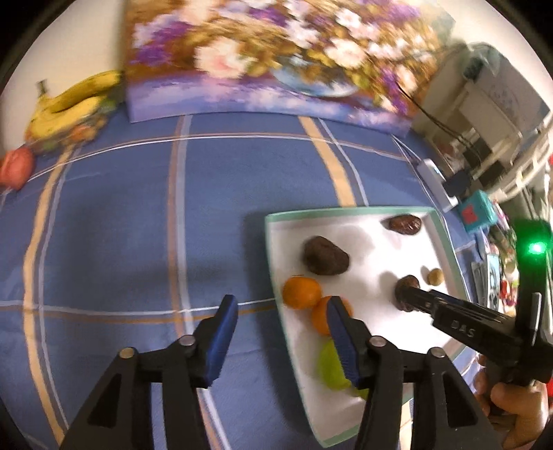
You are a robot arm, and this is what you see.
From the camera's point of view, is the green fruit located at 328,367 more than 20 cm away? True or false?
False

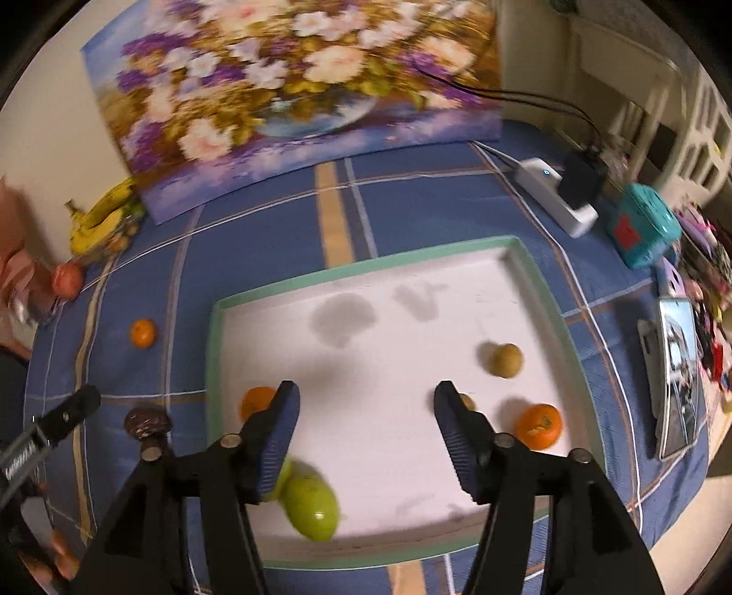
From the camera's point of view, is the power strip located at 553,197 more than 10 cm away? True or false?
True

